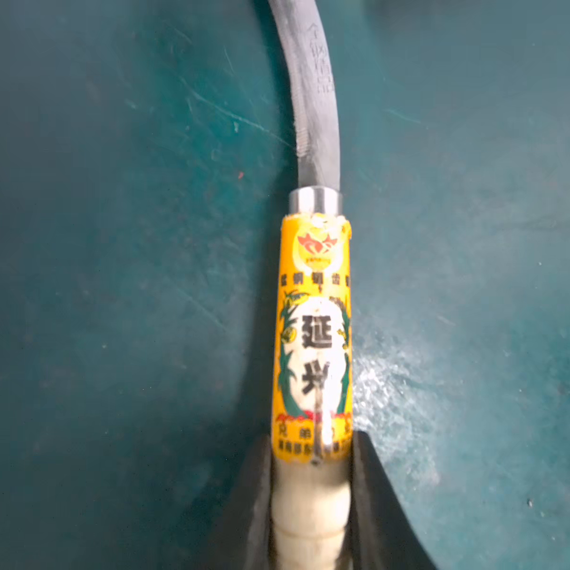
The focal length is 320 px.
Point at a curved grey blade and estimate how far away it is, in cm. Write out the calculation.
Pixel: (312, 76)
Edges: (291, 97), (334, 90)
Apparent size = √((334 − 291)² + (97 − 90)²) = 44 px
True size ≈ 1.3 cm
Distance from the camera = focal length × true size ÷ apparent size = 320 × 1.3 ÷ 44 = 9.5 cm
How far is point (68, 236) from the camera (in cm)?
8.7
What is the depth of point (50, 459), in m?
0.08
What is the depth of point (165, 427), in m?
0.09
